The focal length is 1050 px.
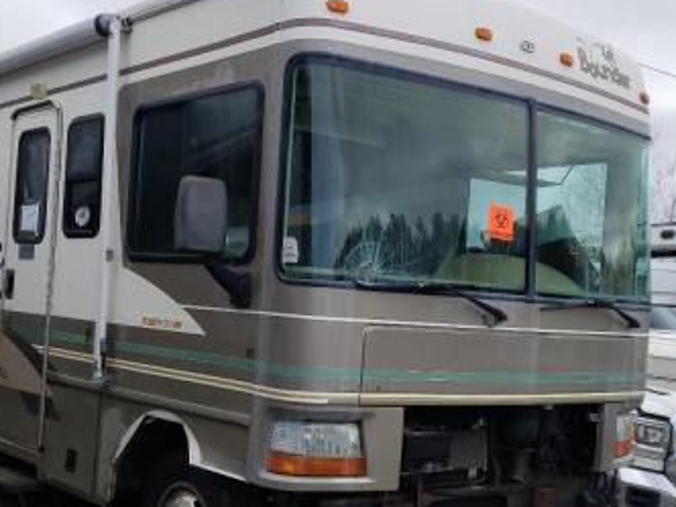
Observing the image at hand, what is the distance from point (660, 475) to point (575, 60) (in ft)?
9.60

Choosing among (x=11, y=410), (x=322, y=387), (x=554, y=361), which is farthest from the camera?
(x=11, y=410)

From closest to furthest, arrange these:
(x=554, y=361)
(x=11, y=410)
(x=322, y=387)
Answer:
1. (x=322, y=387)
2. (x=554, y=361)
3. (x=11, y=410)

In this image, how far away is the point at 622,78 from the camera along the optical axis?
5686mm

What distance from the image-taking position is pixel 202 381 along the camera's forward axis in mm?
4707

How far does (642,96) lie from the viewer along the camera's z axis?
19.2ft

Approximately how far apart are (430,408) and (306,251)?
1007mm

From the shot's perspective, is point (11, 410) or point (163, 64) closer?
point (163, 64)

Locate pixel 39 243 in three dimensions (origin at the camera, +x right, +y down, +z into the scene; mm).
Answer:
(-1721, -58, 6056)

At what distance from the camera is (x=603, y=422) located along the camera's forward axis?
543cm

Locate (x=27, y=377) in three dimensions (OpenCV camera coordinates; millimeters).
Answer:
(-1824, 730, 6135)

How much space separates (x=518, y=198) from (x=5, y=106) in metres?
3.48

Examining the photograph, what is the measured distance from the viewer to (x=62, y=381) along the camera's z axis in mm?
5763

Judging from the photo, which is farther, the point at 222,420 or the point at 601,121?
the point at 601,121

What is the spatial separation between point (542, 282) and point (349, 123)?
4.33 ft

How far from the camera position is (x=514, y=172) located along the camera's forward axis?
4.96 m

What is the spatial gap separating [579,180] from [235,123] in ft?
5.94

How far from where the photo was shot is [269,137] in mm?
4392

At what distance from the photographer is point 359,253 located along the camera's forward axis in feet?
14.4

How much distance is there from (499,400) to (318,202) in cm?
131

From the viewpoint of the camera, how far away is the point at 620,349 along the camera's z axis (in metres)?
5.44

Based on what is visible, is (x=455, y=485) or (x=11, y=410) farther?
(x=11, y=410)

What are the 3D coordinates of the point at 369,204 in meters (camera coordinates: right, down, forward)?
(0.13, -0.21, 4.43)
